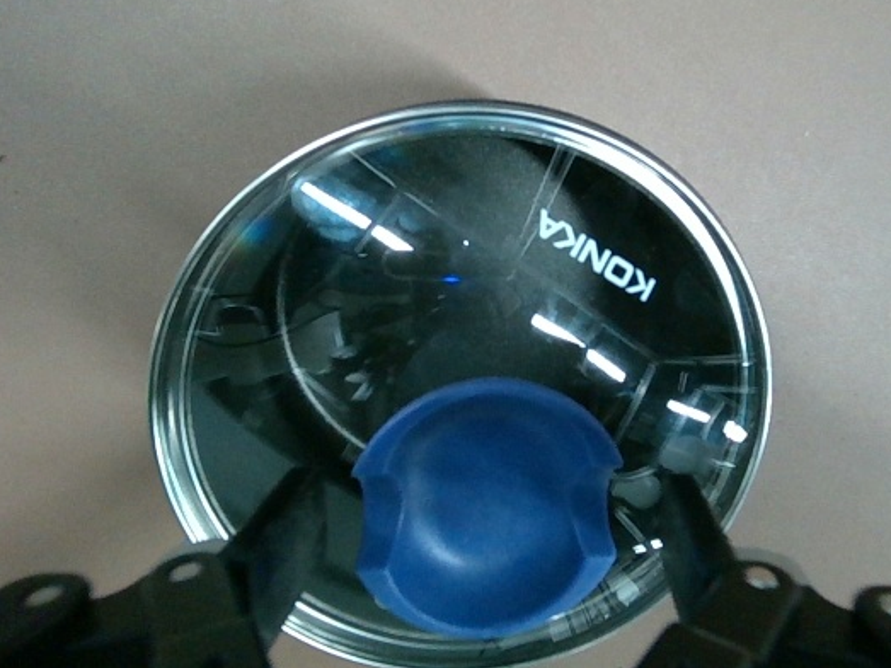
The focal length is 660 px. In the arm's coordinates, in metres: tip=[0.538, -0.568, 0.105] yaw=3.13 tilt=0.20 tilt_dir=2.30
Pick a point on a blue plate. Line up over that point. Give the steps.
Blue plate: at (486, 477)
Going straight down, the gripper lands at: (493, 517)
Error right in the image: about -0.002 m
Error up in the image: about 0.022 m
Image right, in the arm's axes = (cos(yaw), sin(yaw)) = (cos(3.13), sin(3.13)) = (-1.000, 0.012)
Image up, in the arm's axes = (-sin(yaw), cos(yaw)) = (-0.012, -1.000)
Move = error right * image right + error up * image up = -0.002 * (-1.000, 0.012) + 0.022 * (-0.012, -1.000) = (0.002, -0.022) m
Target = tip + move = (0.538, -0.568) + (0.002, -0.022) = (0.540, -0.590) m
Distance to move = sqrt(0.002^2 + (-0.022)^2) = 0.022 m
Lined up before the move (within 0.02 m)? 0.022 >= 0.02, so no
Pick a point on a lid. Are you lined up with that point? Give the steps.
Lid: at (433, 247)
Going straight down, the gripper lands at: (493, 517)
Error right in the image: about -0.014 m
Error up in the image: about 0.055 m
Image right, in the arm's axes = (cos(yaw), sin(yaw)) = (cos(3.13), sin(3.13)) = (-1.000, 0.012)
Image up, in the arm's axes = (-sin(yaw), cos(yaw)) = (-0.012, -1.000)
Move = error right * image right + error up * image up = -0.014 * (-1.000, 0.012) + 0.055 * (-0.012, -1.000) = (0.013, -0.055) m
Target = tip + move = (0.538, -0.568) + (0.013, -0.055) = (0.551, -0.623) m
Distance to move = sqrt(0.013^2 + (-0.055)^2) = 0.057 m
Lined up (within 0.02 m)? 0.057 >= 0.02, so no
